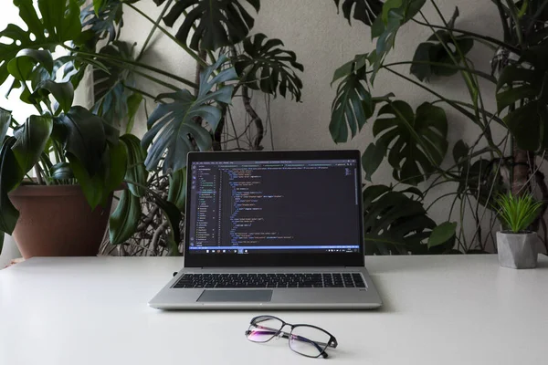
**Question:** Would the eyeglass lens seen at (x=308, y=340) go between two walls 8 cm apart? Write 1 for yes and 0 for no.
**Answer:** 1

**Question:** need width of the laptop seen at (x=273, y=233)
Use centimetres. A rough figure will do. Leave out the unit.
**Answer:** 35

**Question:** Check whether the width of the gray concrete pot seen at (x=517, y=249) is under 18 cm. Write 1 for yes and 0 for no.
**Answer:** 1

